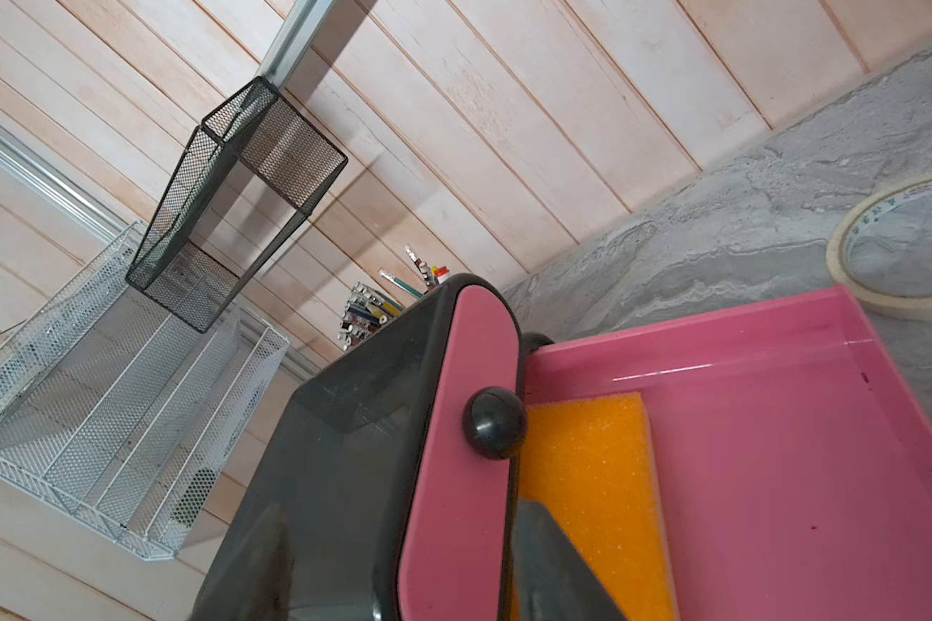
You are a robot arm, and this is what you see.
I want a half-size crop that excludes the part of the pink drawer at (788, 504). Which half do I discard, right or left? right
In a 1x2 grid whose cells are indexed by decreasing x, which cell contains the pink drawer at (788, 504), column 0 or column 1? column 0
